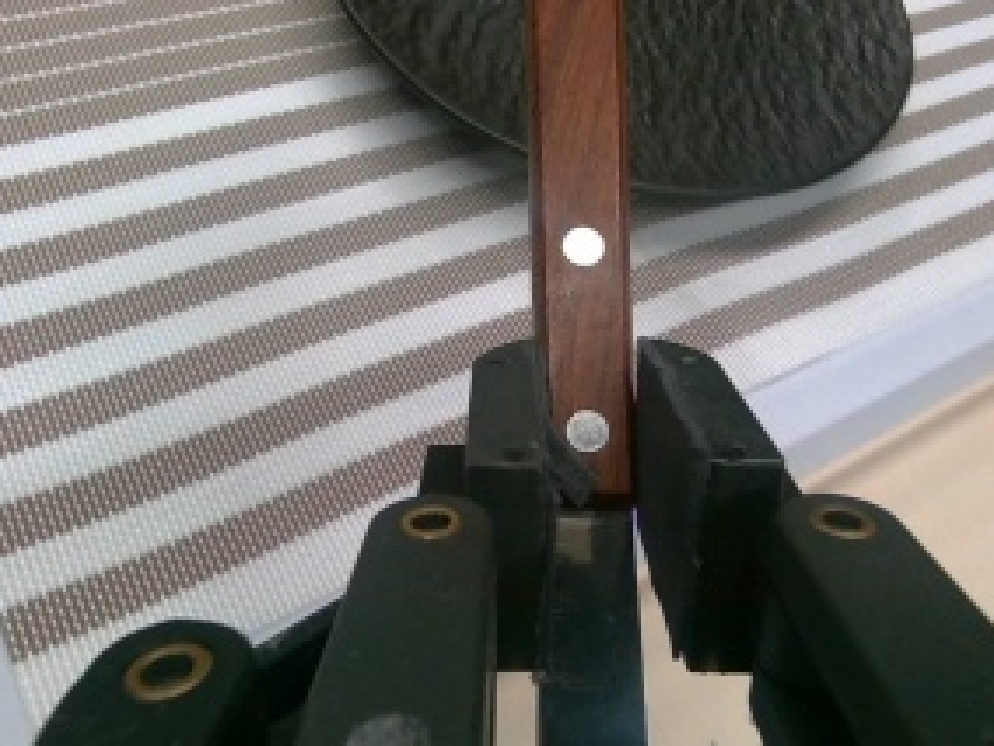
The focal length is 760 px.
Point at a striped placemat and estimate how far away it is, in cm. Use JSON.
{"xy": [204, 236], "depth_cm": 20.5}
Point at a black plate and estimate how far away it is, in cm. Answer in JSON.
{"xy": [771, 54], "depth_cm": 26.9}
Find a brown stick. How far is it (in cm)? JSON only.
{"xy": [589, 26], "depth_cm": 10.4}
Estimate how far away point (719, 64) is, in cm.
26.3
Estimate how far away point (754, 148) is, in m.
0.24
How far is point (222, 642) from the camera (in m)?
0.06
